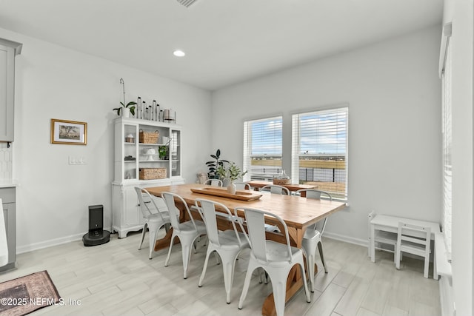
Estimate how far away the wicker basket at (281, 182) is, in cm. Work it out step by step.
Edge pixels: (273, 181), (289, 182)
Real size ≈ 28.0 cm
Size in the image = √((289 − 273)² + (182 − 181)²) = 16 px
Focal length ≈ 230 px
Depth = focal length × real size ÷ size in the image = 230 × 28.0 ÷ 16 = 402.5 cm
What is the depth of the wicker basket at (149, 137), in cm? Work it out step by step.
Edge pixels: (138, 136), (159, 136)
Real size ≈ 37.3 cm
Size in the image = 159 − 138 = 21 px
Depth = focal length × real size ÷ size in the image = 230 × 37.3 ÷ 21 = 408.5 cm
